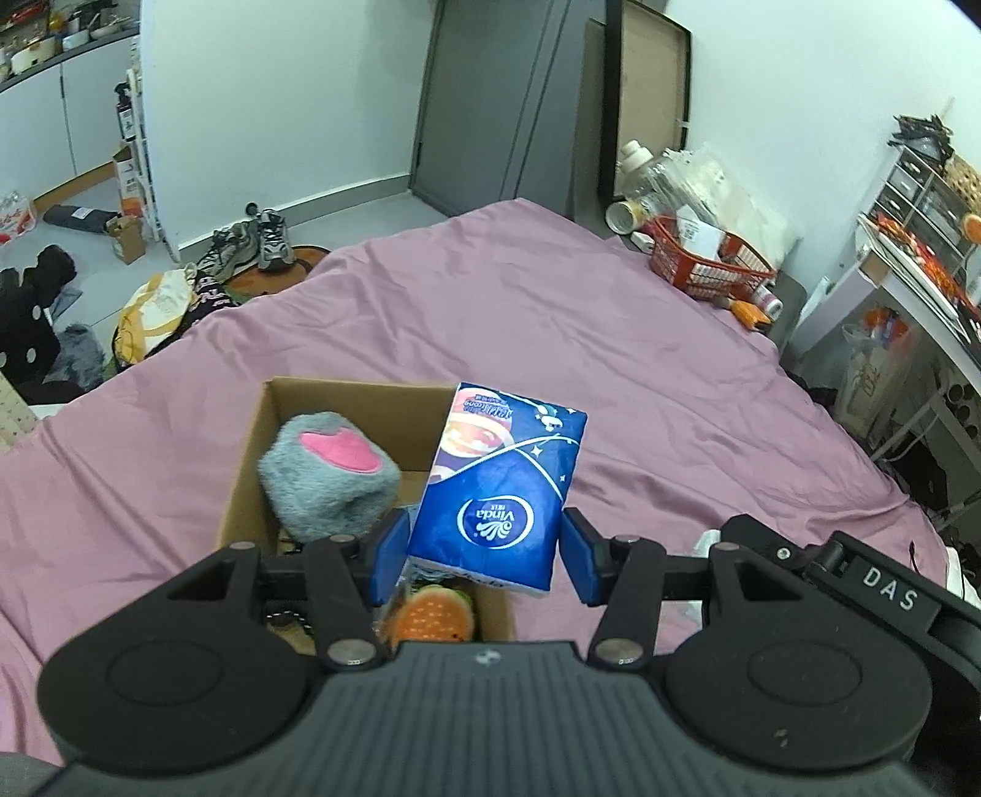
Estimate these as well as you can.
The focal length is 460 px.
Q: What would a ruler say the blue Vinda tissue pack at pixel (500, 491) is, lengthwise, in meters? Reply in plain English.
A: The physical length of the blue Vinda tissue pack at pixel (500, 491) comes to roughly 0.064 m.
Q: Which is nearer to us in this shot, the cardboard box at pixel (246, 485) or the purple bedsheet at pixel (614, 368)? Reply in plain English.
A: Weighing the cardboard box at pixel (246, 485) against the purple bedsheet at pixel (614, 368) for camera distance, the nearer is the cardboard box.
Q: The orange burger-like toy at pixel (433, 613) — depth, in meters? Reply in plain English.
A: Relative to the camera, the orange burger-like toy at pixel (433, 613) sits at a depth of 0.245 m.
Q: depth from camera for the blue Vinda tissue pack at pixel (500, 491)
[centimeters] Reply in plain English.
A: The blue Vinda tissue pack at pixel (500, 491) lies at roughly 14.1 cm from the camera.
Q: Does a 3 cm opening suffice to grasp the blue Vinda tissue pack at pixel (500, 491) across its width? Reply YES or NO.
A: NO.
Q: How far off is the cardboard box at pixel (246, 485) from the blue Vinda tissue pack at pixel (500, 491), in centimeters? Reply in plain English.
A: The real-world distance between the blue Vinda tissue pack at pixel (500, 491) and the cardboard box at pixel (246, 485) is approximately 17.8 cm.
